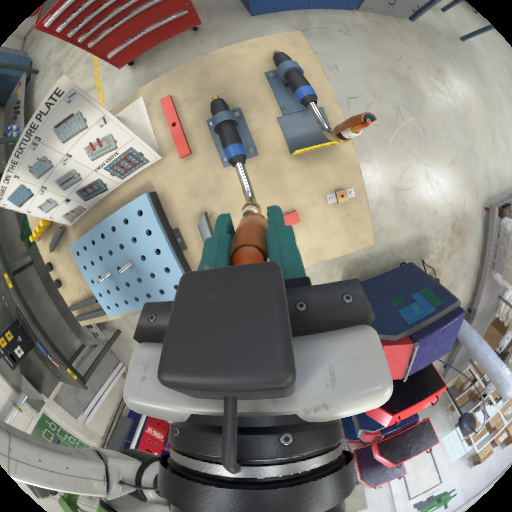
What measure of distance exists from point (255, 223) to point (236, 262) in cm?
3.3

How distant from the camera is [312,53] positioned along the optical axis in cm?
27.9

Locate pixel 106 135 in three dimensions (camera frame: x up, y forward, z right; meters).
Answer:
(0.229, 0.254, -0.284)

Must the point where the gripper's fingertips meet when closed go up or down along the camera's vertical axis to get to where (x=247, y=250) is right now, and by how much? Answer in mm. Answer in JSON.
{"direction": "down", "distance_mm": 21}

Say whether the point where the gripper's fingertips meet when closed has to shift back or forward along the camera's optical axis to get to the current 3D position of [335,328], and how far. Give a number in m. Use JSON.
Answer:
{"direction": "back", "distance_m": 0.096}

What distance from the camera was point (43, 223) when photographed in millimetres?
397

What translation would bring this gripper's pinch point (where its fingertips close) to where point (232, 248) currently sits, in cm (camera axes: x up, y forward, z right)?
(-2.1, -4.3, -1.0)

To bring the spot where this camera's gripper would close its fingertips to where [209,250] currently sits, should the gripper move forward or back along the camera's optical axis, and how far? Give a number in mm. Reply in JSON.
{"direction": "back", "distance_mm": 40}

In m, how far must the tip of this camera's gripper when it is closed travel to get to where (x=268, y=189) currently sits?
0.29

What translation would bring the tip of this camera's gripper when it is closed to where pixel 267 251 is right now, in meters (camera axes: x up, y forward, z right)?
(-0.023, -0.042, 0.010)

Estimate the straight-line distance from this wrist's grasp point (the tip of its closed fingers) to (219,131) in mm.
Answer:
259

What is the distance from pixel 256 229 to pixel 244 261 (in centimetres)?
2.3

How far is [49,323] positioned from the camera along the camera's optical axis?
1.34m

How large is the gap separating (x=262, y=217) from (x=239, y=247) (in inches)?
2.64

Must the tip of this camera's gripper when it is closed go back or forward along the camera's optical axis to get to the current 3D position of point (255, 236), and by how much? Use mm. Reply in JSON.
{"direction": "back", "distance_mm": 41}

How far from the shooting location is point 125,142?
0.967 ft

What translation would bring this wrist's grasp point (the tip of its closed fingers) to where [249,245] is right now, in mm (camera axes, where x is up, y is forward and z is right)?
(-20, -50, 0)

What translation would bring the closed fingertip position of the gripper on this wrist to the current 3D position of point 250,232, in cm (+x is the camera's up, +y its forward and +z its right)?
(-1.1, -3.7, 0.0)

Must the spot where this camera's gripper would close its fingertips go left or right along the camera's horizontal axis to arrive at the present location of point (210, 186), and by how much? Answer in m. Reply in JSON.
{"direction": "left", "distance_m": 0.098}

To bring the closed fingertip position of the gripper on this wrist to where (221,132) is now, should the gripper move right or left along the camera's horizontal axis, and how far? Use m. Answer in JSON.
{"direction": "left", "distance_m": 0.058}
